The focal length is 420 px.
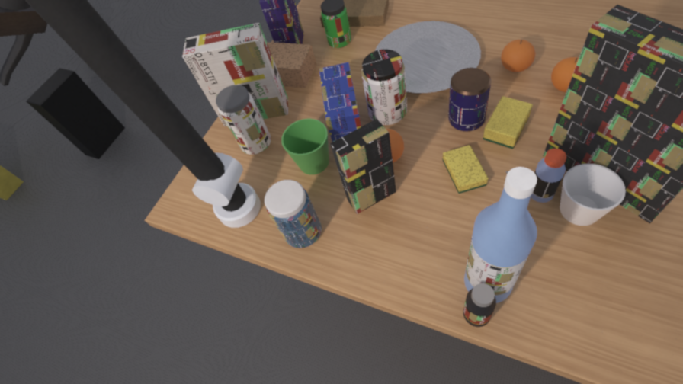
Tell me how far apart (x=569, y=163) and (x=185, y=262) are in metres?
1.468

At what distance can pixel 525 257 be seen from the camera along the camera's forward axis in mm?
545

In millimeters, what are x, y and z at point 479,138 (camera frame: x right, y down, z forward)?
(280, -109, 852)

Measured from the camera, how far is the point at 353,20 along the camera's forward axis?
1.098 metres

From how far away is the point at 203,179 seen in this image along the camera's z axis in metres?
0.727

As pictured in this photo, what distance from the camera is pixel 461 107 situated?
0.810 meters

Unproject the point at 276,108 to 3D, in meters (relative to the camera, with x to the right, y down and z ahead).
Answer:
(-0.149, -0.190, 0.961)

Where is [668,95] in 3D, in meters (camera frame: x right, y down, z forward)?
(0.420, -0.124, 0.541)

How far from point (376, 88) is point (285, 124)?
0.813ft

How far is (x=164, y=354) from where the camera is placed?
1.534 meters

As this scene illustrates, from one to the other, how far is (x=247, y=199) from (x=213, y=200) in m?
0.077

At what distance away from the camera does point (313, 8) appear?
3.913 feet

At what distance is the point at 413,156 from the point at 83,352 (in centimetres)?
150.3

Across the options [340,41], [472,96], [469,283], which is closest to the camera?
[469,283]

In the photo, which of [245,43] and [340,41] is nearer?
[245,43]

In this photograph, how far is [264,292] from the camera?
1.598m

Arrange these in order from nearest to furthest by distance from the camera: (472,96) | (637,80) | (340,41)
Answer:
(637,80) < (472,96) < (340,41)

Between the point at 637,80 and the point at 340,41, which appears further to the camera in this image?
the point at 340,41

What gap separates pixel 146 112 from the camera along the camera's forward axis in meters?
0.596

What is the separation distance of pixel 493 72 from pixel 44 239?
2016mm

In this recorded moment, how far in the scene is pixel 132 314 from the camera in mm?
1644

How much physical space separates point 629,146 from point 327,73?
559mm
